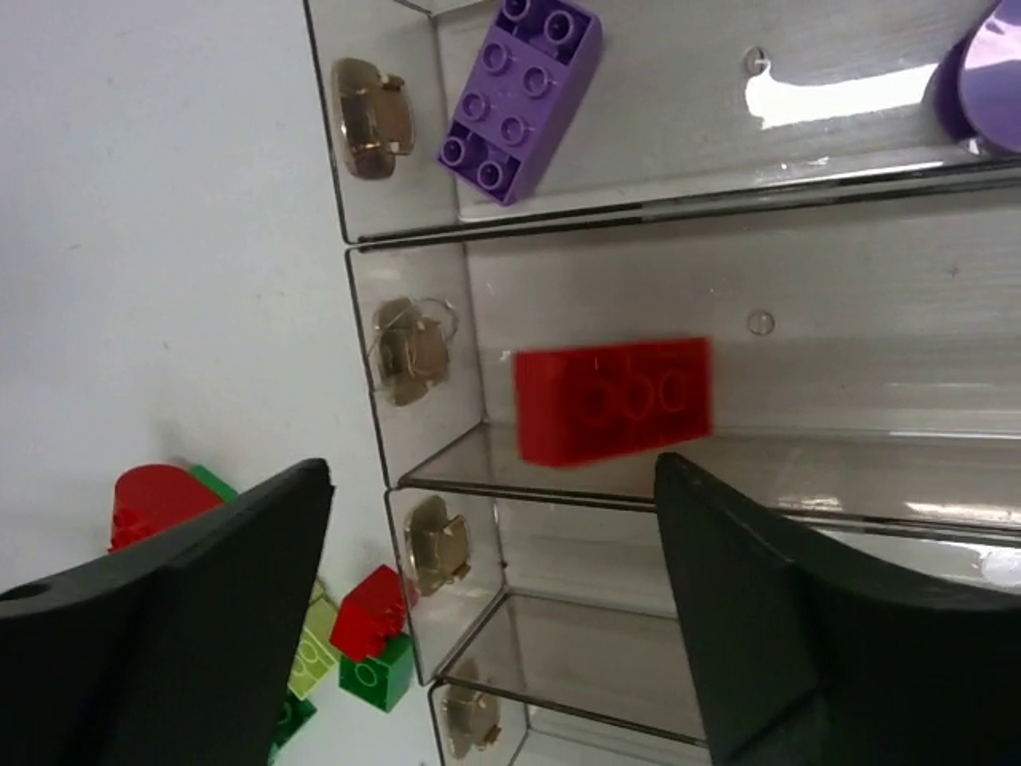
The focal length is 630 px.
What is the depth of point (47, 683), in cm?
6.0
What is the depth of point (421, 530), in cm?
23.0
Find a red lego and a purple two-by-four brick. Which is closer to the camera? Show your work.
Red lego: pixel (594, 402), depth ~ 17.1 cm
Purple two-by-four brick: pixel (533, 71), depth ~ 19.4 cm
Comparison: 17.1 < 19.4
Closer: red lego
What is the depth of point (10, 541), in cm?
49.1
